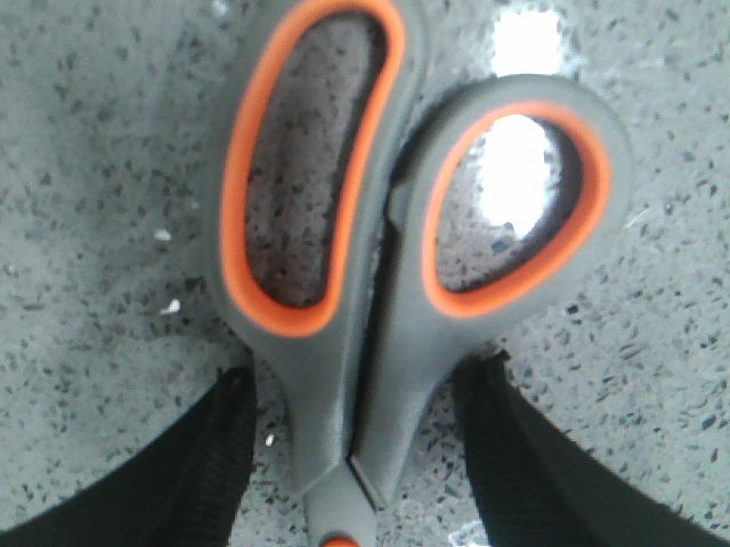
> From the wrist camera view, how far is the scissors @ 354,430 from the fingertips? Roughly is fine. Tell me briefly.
Around 0.01 m, I'd say.
